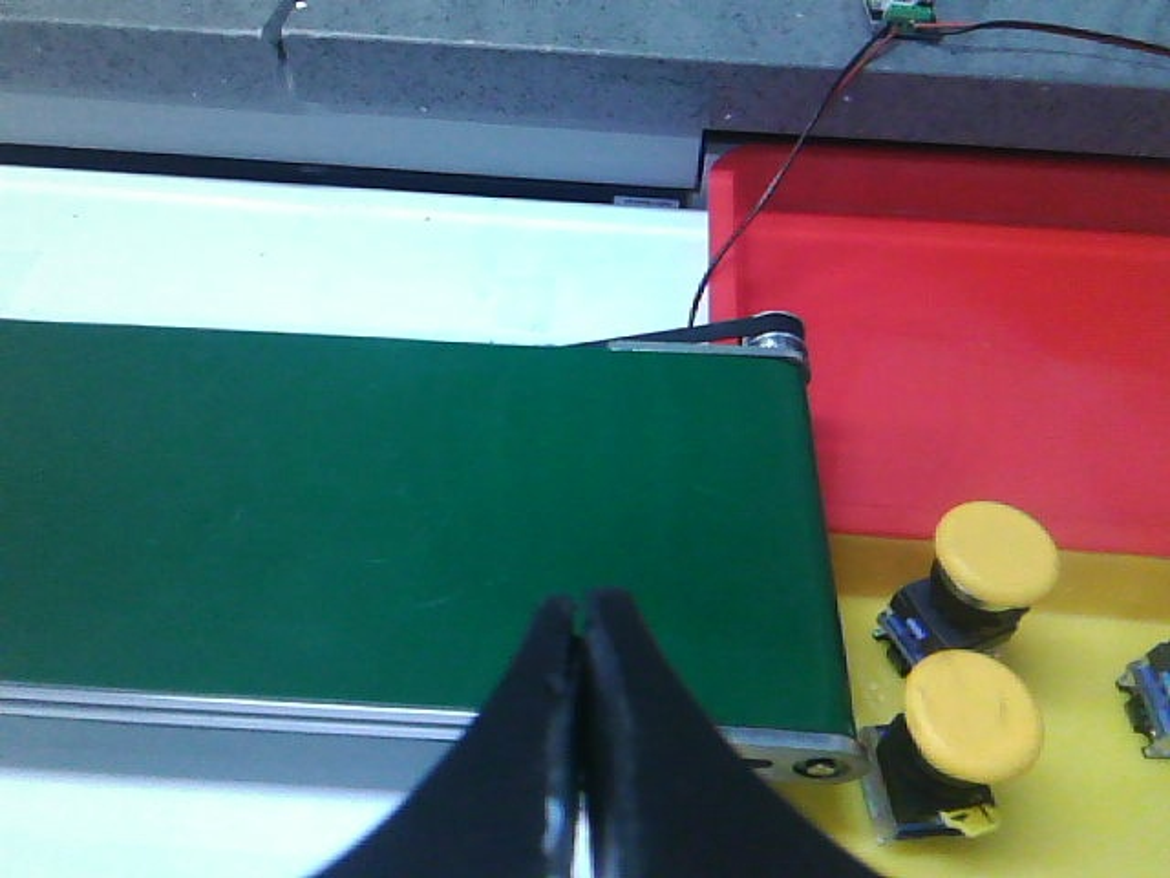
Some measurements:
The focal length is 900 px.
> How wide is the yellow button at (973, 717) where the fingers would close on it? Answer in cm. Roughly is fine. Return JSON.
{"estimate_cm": 4}
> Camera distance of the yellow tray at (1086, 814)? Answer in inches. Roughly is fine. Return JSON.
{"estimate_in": 12}
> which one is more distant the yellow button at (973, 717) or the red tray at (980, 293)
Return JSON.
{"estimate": "red tray"}
